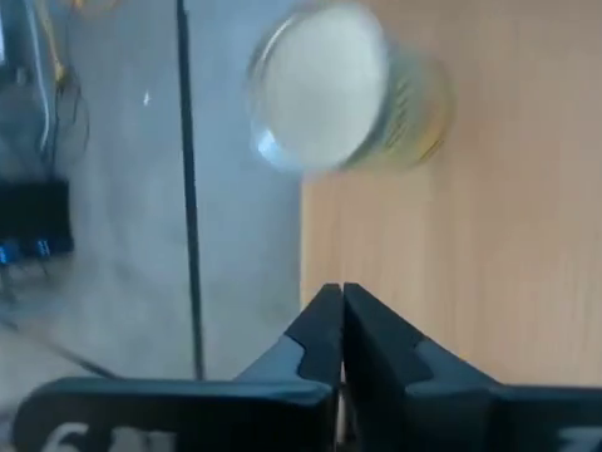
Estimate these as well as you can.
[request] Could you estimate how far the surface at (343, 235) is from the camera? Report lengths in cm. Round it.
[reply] Close to 27 centimeters.
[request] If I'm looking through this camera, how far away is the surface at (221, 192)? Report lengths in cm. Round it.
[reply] It's 160 centimeters away.
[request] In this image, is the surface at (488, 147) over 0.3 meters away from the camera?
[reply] no
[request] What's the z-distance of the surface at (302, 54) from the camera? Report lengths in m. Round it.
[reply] I'd estimate 0.16 meters.
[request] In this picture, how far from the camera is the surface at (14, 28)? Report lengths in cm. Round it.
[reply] Around 219 centimeters.
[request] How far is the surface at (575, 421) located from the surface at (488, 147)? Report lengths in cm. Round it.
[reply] Approximately 20 centimeters.
